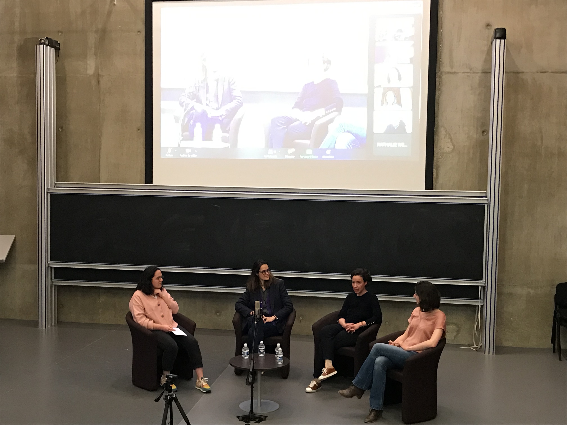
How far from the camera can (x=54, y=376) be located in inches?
200

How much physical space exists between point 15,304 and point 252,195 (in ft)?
10.8

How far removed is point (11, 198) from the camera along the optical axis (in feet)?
23.2

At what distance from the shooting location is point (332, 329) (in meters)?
5.02

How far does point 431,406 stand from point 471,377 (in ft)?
3.61

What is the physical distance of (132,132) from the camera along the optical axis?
6824 millimetres

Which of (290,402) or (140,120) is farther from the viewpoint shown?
(140,120)

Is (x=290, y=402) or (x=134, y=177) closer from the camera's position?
(x=290, y=402)

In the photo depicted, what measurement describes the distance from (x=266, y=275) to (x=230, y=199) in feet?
4.59

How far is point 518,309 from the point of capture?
6203 millimetres

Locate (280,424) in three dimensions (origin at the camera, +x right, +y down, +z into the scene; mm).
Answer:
(-18, 1500, 4121)

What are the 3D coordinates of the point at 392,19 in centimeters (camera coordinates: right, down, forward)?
(117, -207, 624)

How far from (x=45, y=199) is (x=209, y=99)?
221 centimetres

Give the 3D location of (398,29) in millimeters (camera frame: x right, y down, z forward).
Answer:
(1231, -1957, 6234)

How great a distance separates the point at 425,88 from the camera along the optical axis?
620cm

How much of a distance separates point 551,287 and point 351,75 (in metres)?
3.10

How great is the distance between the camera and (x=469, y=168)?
6.21 metres

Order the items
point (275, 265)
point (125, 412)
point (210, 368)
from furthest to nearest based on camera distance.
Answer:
point (275, 265) → point (210, 368) → point (125, 412)

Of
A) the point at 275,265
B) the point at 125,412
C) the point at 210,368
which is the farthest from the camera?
the point at 275,265

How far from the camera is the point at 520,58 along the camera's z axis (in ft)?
19.9

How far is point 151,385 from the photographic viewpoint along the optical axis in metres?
4.74

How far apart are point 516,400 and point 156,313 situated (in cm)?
301

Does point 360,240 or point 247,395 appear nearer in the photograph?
point 247,395
